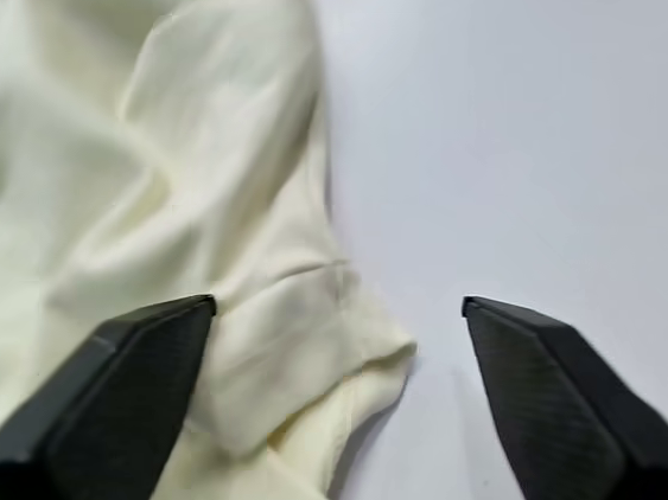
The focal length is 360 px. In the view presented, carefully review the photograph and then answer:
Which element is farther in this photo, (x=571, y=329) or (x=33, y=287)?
(x=33, y=287)

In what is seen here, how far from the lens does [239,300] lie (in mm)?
108

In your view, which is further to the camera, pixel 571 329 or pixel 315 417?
pixel 315 417

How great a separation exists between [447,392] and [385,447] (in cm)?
2.6

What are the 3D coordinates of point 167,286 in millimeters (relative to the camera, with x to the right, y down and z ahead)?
(-50, 11, 108)

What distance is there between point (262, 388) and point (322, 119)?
9.9cm

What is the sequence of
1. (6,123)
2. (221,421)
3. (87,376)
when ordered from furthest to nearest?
(6,123) > (221,421) > (87,376)

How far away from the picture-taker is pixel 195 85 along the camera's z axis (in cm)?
14.4

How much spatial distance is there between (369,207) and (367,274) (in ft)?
0.09

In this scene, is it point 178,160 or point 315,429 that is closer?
point 315,429

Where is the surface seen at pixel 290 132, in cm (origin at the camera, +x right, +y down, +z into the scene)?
(-1.6, -4.4, 13.9)

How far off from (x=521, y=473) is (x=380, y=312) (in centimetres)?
5.7

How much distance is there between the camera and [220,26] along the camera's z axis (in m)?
0.15

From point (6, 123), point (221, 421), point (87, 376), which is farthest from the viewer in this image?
point (6, 123)

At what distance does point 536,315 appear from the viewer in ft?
0.26

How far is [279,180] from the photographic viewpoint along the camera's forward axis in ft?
0.44

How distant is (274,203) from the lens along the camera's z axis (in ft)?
0.43

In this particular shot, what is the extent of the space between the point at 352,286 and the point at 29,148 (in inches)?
4.75

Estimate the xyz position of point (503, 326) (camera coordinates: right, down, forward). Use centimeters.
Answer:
(3.8, 1.7, 7.8)

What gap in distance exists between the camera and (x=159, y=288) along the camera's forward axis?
0.11 m

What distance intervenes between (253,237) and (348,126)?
5.9 cm

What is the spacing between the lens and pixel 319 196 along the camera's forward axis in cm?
12.9

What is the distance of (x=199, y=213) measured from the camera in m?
0.12
